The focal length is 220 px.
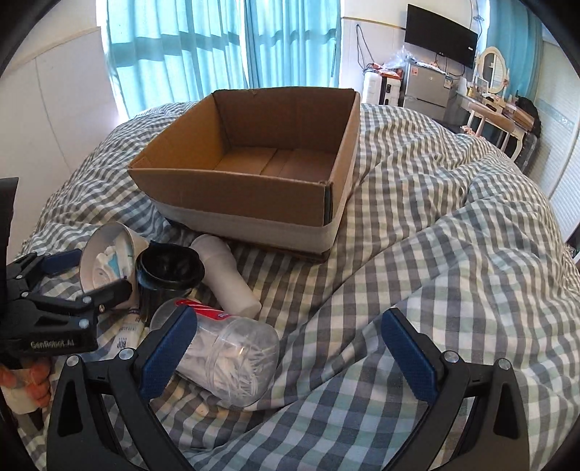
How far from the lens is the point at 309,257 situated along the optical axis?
0.716ft

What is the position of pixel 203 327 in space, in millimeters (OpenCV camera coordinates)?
(-64, 62, 147)

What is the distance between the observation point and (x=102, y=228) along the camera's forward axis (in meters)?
0.169

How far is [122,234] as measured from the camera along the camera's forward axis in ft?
0.567

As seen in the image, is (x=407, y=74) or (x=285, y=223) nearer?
(x=285, y=223)

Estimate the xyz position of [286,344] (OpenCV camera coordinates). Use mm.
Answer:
(-3, 81, 165)

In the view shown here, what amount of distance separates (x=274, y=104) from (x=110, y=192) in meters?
0.271

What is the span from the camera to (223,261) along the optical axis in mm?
208

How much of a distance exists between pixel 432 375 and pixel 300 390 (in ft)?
0.318

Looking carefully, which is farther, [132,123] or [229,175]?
[132,123]

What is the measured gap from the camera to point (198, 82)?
112.9 cm

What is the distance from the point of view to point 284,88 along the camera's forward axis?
24.2 centimetres

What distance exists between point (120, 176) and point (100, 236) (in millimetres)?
151

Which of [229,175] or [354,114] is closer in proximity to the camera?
[229,175]

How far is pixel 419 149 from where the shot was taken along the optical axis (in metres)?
0.321

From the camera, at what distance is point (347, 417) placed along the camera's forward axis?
9.1cm

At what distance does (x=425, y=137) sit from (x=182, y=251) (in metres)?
0.447

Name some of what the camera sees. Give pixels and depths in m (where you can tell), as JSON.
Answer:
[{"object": "open cardboard box", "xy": [232, 196], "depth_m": 0.165}, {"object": "rumpled checked bedspread", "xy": [417, 254], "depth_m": 0.176}, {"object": "round tube container", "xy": [105, 236], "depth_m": 0.172}, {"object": "black cup", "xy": [169, 270], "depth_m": 0.182}, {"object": "dressing table", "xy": [486, 105]}, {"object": "white bottle", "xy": [225, 275], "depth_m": 0.199}]
